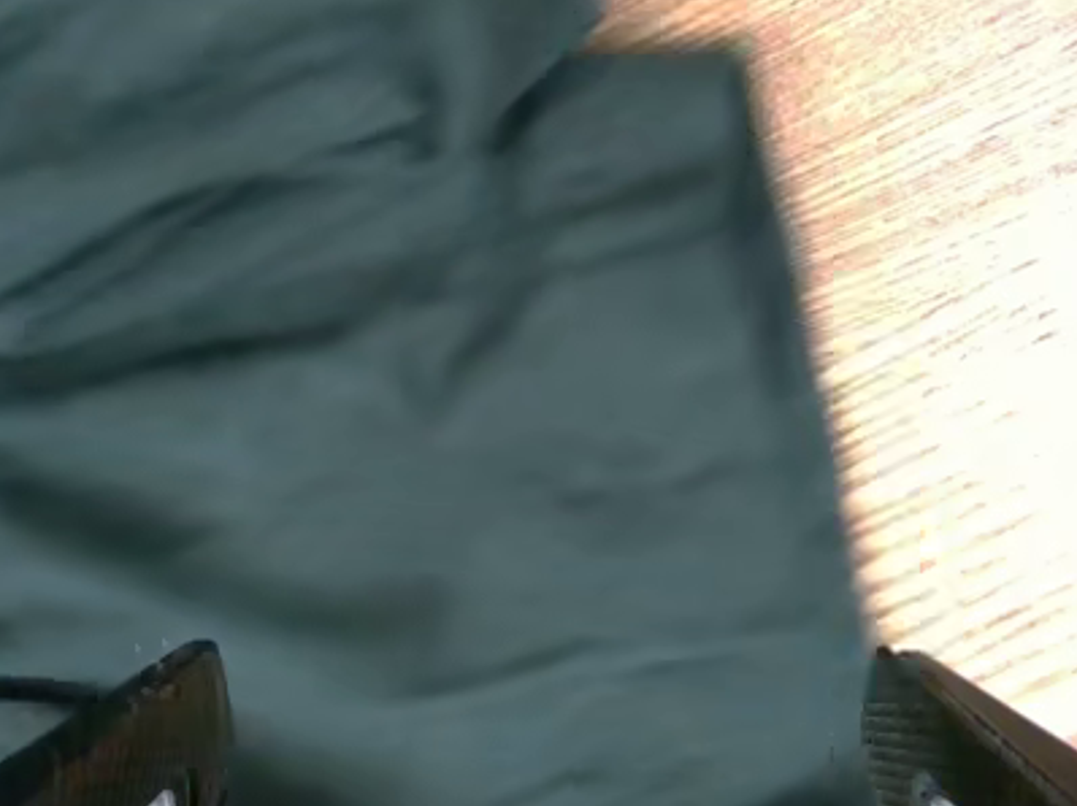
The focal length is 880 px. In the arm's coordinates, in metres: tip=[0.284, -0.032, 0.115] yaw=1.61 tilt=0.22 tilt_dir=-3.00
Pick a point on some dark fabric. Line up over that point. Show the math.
Dark fabric: at (258, 331)
Where the gripper would land: (581, 401)
Offset right in the image: about -0.081 m
Offset up in the image: about 0.016 m
Image right, in the arm's axes = (cos(yaw), sin(yaw)) = (cos(1.61), sin(1.61)) = (-0.039, 0.999)
Image up, in the arm's axes = (-sin(yaw), cos(yaw)) = (-0.999, -0.039)
Move = offset right * image right + offset up * image up = -0.081 * (-0.039, 0.999) + 0.016 * (-0.999, -0.039) = (-0.013, -0.082) m
Target = tip + move = (0.284, -0.032) + (-0.013, -0.082) = (0.271, -0.114) m
Distance to move = sqrt((-0.013)^2 + (-0.082)^2) = 0.083 m
Lined up before the move (within 0.02 m)? 0.083 >= 0.02, so no
